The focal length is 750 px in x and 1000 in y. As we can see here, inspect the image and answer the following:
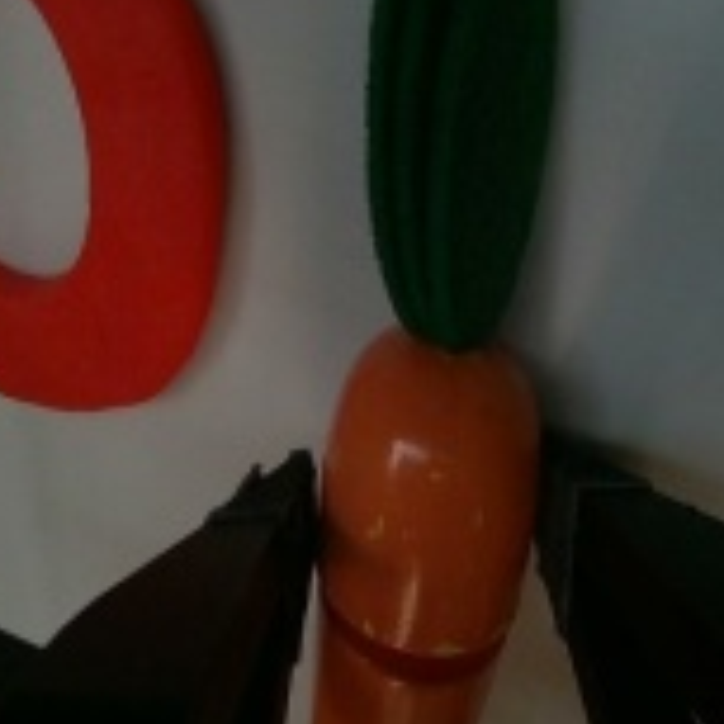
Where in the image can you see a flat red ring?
[16, 97]

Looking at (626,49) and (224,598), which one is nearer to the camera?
(224,598)

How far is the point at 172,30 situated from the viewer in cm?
13.3

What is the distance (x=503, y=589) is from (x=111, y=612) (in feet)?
0.218

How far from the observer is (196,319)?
15.3 cm

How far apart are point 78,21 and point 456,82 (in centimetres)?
7.6

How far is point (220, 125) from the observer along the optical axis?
141mm

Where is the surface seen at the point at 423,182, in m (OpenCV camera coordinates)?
(0.009, -0.020, 0.110)

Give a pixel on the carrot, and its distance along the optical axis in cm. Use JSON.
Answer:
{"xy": [432, 570], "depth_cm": 12.1}

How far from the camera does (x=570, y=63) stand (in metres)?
0.121

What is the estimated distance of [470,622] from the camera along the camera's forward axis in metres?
0.125

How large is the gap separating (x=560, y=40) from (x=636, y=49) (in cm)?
1.2

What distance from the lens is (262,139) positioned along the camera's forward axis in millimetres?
144

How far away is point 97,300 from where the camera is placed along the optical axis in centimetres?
15.8

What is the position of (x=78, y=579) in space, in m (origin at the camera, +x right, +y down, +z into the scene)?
(-0.080, 0.046, 0.209)

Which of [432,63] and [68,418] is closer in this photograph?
[432,63]

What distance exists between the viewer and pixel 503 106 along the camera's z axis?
110 millimetres

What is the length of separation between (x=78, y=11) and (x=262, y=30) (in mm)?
34

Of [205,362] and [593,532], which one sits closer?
[593,532]
